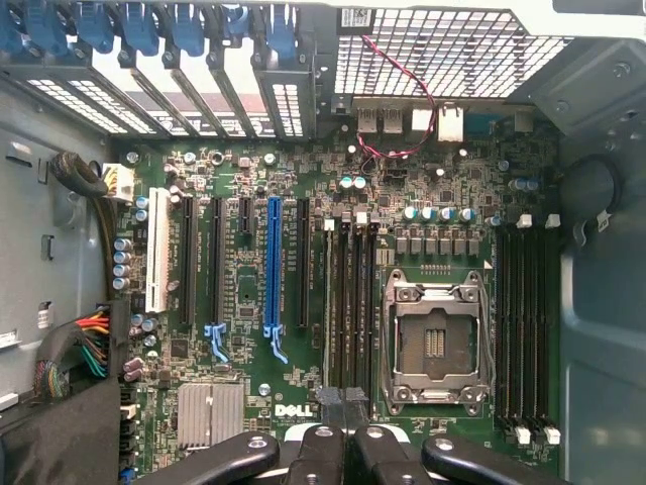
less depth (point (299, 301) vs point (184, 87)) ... Point (184, 87)
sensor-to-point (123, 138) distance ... 29.1 cm
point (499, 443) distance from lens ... 28.6 cm
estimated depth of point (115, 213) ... 28.7 cm
